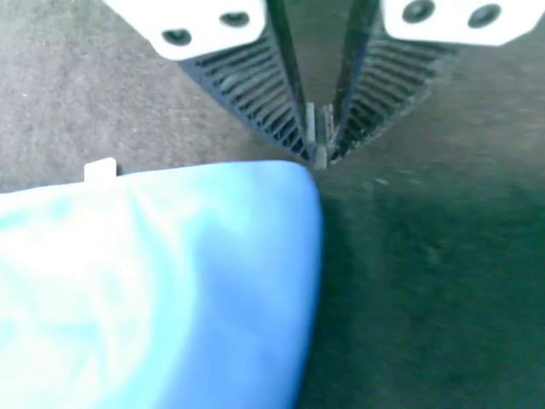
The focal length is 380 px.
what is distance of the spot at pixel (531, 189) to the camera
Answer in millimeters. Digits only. 139
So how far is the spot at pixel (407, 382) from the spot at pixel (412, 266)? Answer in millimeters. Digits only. 41
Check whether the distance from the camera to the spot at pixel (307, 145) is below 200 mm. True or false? true
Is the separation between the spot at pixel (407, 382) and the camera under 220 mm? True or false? true
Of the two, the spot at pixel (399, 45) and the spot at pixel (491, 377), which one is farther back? spot at pixel (491, 377)
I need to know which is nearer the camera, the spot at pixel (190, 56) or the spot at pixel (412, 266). spot at pixel (190, 56)
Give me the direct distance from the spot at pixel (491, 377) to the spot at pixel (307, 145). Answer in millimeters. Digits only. 103
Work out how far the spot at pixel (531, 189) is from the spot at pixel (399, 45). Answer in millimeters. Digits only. 93
